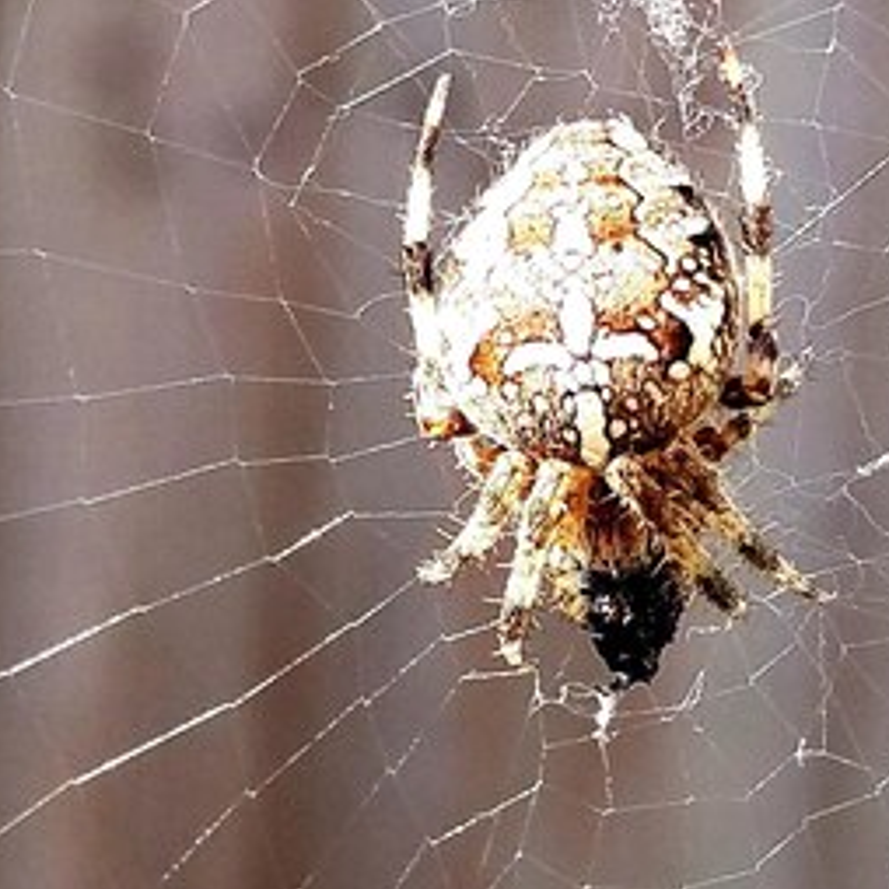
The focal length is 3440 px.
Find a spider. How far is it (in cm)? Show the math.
Pixel: (600, 376)
Edge pixels: (586, 124), (621, 684)
Size in the image = √((621 − 586)² + (684 − 124)²) = 561 px
Real size ≈ 2.0 cm
Depth = focal length × real size / size in the image = 3440 × 2.0 / 561 = 12.3 cm
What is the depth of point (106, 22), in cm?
10.8
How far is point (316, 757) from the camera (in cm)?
11.1
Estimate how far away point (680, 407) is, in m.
0.123
